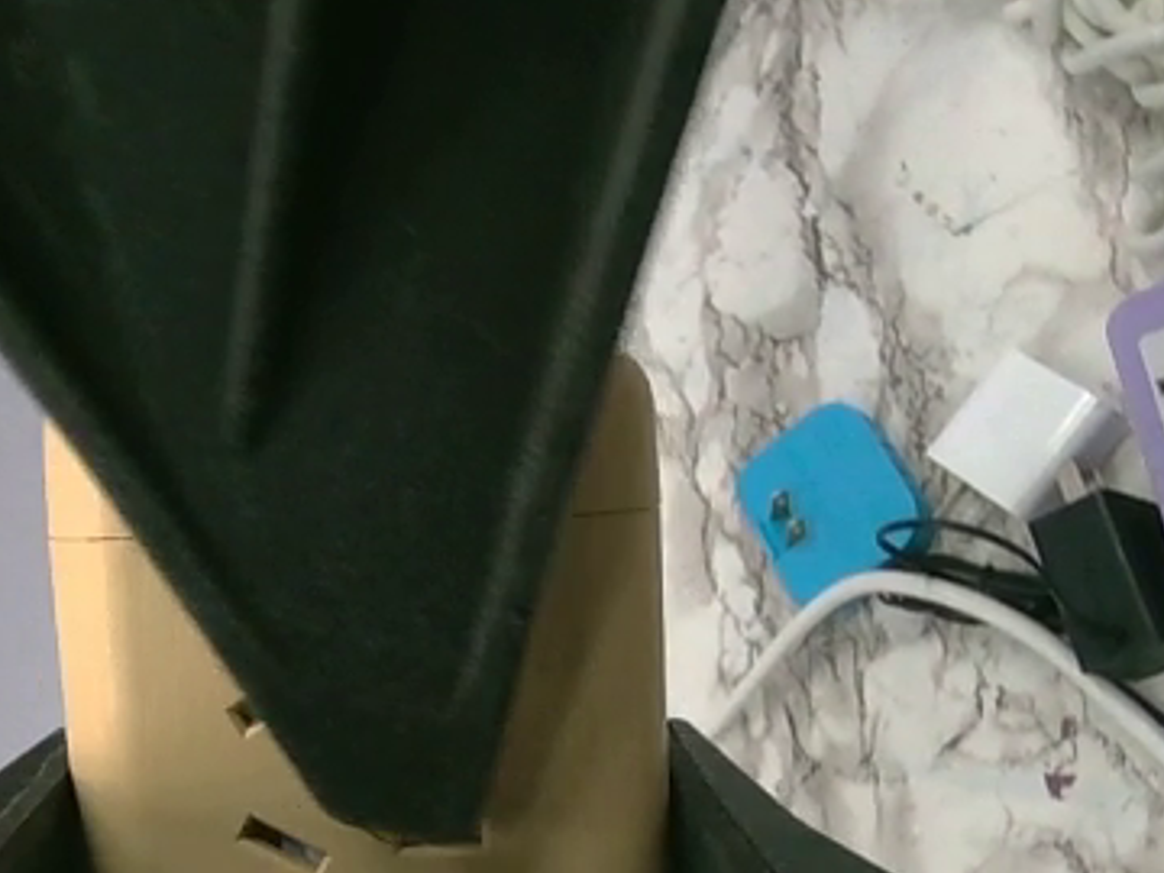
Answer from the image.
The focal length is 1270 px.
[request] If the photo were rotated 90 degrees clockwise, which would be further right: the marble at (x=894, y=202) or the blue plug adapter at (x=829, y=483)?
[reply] The marble.
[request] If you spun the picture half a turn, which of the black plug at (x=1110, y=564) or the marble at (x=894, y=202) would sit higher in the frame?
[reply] The black plug.
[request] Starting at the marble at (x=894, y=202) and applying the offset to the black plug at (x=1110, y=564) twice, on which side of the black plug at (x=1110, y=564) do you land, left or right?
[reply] Right.
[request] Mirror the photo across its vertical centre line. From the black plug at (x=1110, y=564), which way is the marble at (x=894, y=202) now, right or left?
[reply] Right.
